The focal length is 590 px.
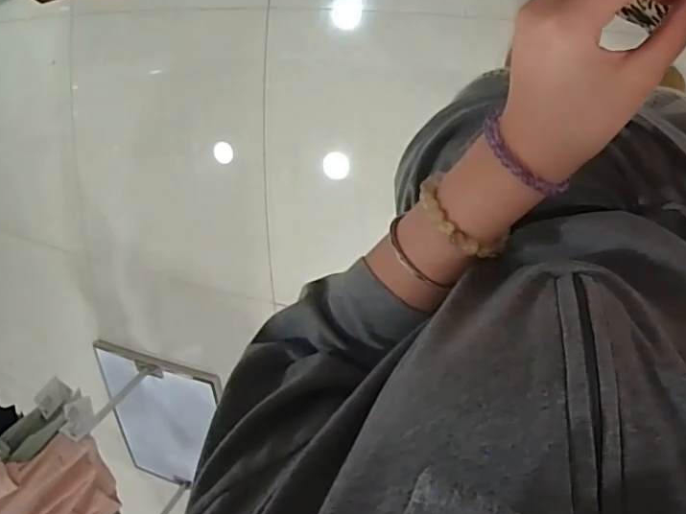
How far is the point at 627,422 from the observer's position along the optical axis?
0.600 ft

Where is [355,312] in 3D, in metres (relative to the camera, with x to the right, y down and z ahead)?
(0.006, 0.032, 0.348)

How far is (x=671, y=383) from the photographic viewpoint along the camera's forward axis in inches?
7.41

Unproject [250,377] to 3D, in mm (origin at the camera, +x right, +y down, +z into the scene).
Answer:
(-57, 68, 339)

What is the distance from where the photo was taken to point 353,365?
0.329 meters

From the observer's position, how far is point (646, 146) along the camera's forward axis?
333 mm

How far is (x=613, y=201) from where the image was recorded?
0.322m

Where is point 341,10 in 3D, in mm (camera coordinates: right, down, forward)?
(-40, -632, 1471)

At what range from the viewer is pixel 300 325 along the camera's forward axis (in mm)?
365

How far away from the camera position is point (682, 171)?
317mm

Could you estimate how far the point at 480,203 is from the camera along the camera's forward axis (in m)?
0.288

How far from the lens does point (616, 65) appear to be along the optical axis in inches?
8.80
